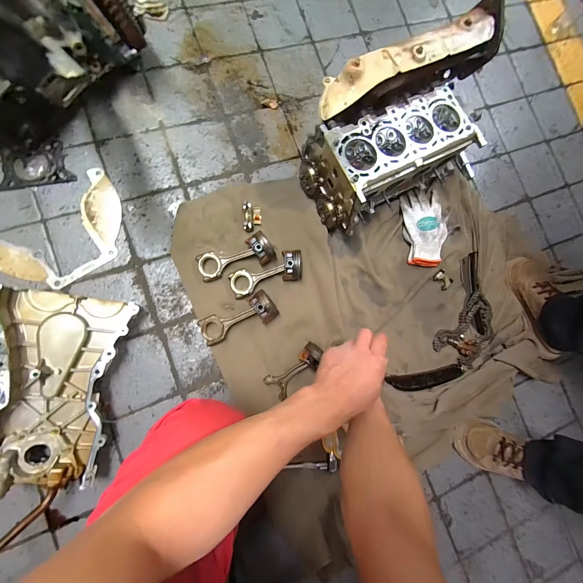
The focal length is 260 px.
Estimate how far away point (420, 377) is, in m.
0.67
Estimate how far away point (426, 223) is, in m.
0.68
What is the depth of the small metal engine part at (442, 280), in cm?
71.7
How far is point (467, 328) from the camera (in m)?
0.68
